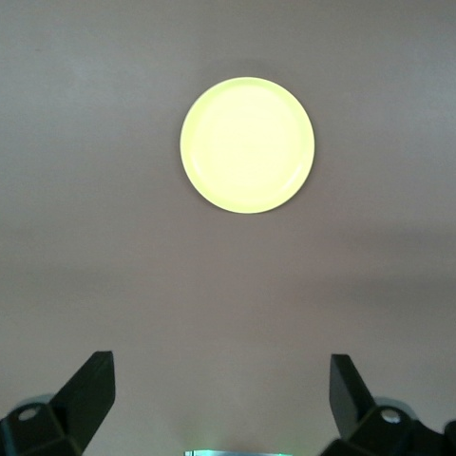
Looking at the picture, what's the actual width of the yellow plate?
a. 404 mm b. 886 mm c. 184 mm
Answer: c. 184 mm
